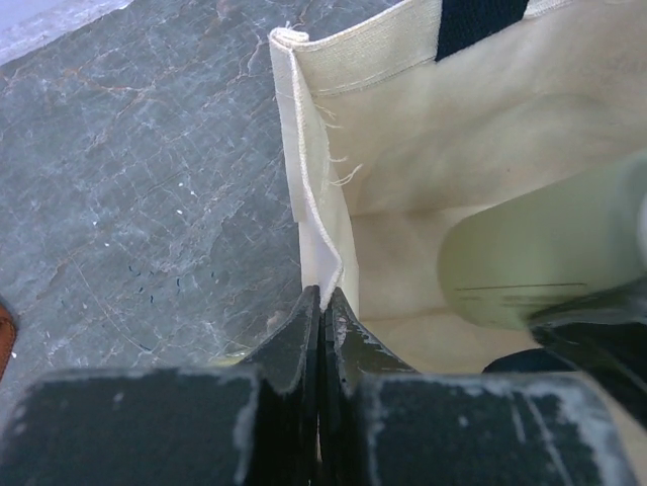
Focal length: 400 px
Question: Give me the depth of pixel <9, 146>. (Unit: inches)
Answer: 14.8 inches

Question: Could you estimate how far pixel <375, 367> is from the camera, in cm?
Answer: 7.8 centimetres

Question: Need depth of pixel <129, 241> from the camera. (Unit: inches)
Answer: 14.3 inches

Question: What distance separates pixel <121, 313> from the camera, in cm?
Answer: 35.2 centimetres

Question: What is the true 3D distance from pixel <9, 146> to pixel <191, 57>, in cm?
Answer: 19.4 centimetres

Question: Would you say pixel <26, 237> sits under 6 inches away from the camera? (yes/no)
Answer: no

